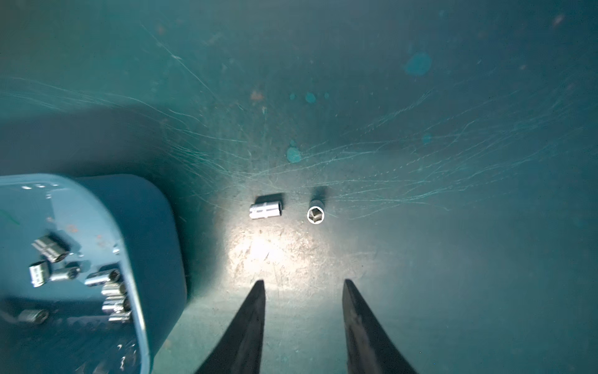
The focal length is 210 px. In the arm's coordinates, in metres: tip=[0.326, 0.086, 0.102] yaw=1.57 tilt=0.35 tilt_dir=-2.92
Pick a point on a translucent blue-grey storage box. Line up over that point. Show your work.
Translucent blue-grey storage box: pixel (104, 218)
Spot straight below the gripper: (312, 228)
Gap right in the image ≈ -0.126 m
Gap up in the image ≈ 0.025 m
Image right, in the arm's axes = (cos(yaw), sin(yaw)) = (cos(1.57), sin(1.57)) = (0.001, 1.000)
Image up, in the arm's axes = (-sin(yaw), cos(yaw)) = (-1.000, 0.001)
Move = gap right · image right + gap up · image up = -0.126 · (0.001, 1.000) + 0.025 · (-1.000, 0.001) = (-0.025, -0.126) m
Goal = tip + move = (0.326, 0.086) + (-0.025, -0.126) = (0.301, -0.040) m
Distance to move = √((-0.025)² + (-0.126)²) = 0.128 m
Lined up before moving (within 0.02 m)? 0.128 ≥ 0.02, so no
